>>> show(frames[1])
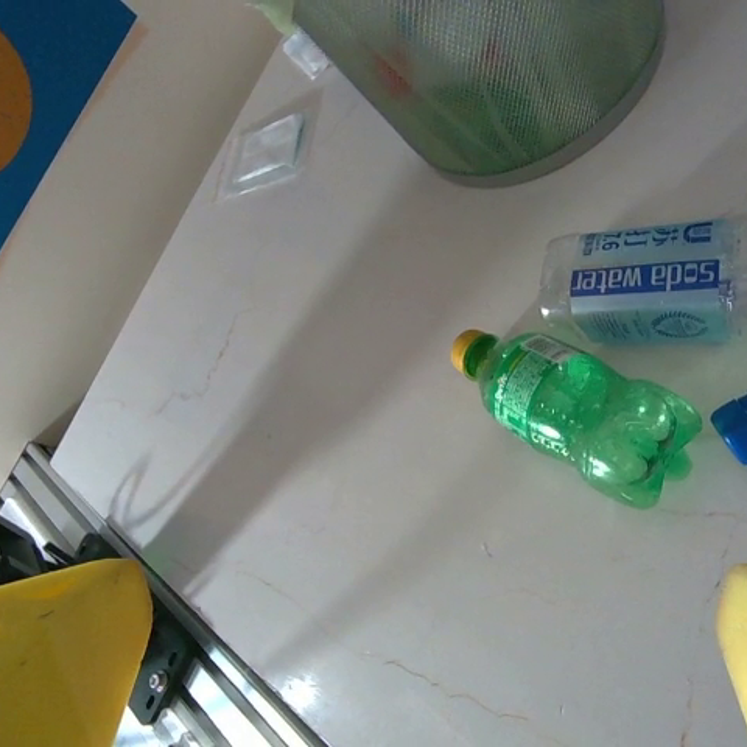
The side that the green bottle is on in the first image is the right.
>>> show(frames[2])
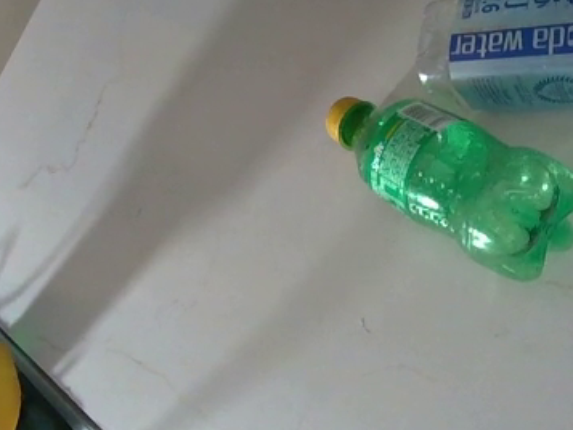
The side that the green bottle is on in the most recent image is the right.
